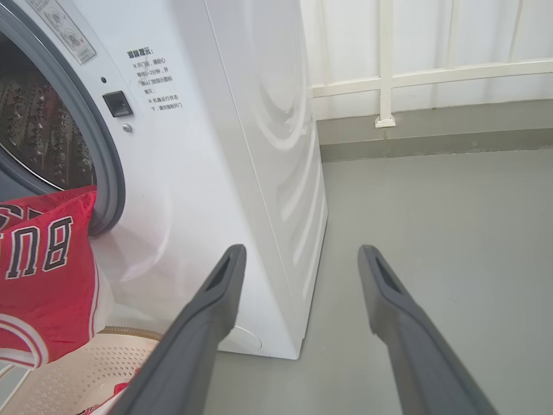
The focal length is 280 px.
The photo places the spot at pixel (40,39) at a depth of two hundred forty millimetres.
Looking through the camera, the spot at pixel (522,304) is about four hundred forty-nine millimetres away.
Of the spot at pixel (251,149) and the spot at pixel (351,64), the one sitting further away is the spot at pixel (351,64).
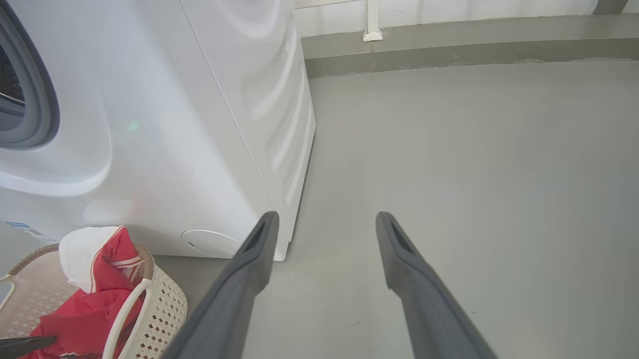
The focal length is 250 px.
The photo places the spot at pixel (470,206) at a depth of four hundred forty-nine millimetres.
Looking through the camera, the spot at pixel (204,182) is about two hundred sixty-eight millimetres away.
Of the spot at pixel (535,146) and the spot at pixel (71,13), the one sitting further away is the spot at pixel (535,146).
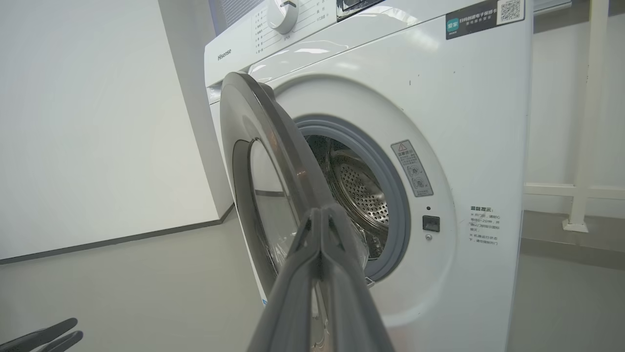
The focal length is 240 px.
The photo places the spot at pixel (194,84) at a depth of one thousand three hundred forty-eight millimetres.
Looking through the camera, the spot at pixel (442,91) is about two hundred forty-four millimetres away.
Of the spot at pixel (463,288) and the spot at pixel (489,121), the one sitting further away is the spot at pixel (463,288).
